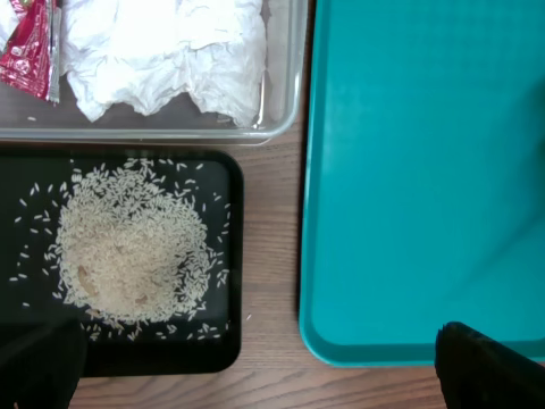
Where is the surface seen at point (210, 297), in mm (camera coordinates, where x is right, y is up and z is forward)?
(-57, -85, 338)

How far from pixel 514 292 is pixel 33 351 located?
16.86 inches

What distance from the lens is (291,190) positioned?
0.34m

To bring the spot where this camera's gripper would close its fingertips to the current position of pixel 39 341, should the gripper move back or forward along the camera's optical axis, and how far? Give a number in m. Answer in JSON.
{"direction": "back", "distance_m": 0.020}

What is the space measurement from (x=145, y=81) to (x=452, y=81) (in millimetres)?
267

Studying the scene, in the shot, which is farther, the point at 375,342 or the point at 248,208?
the point at 375,342

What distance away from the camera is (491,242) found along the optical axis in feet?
1.20

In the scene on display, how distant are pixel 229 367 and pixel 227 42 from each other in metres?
0.29

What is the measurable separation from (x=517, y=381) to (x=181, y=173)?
28.5 cm

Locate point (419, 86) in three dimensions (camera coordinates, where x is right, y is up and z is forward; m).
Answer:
(0.132, 0.106, 0.335)

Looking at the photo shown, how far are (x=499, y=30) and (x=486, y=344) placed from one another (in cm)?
35.7

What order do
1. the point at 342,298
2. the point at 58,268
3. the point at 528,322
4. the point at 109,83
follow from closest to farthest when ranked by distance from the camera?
the point at 109,83 → the point at 58,268 → the point at 342,298 → the point at 528,322

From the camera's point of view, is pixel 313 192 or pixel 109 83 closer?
pixel 109 83

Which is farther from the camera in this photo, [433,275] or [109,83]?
[433,275]

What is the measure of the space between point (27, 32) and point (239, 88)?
152 millimetres

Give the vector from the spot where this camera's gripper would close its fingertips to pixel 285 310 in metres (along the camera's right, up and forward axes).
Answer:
(0.016, -0.067, 0.257)

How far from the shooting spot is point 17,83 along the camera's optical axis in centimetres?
24.6

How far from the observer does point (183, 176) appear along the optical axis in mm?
319

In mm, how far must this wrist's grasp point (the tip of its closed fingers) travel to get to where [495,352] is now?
53

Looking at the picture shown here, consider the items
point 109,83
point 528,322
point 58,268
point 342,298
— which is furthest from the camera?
point 528,322

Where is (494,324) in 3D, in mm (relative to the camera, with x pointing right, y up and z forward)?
(227, -123, 380)

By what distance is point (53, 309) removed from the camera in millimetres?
321

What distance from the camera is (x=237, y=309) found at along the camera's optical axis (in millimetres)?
341

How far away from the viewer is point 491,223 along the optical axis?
36.3 cm

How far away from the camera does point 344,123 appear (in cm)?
33.1

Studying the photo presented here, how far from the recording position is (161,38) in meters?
0.27

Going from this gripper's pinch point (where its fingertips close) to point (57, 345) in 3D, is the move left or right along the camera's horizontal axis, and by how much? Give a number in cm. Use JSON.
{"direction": "left", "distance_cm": 4.5}
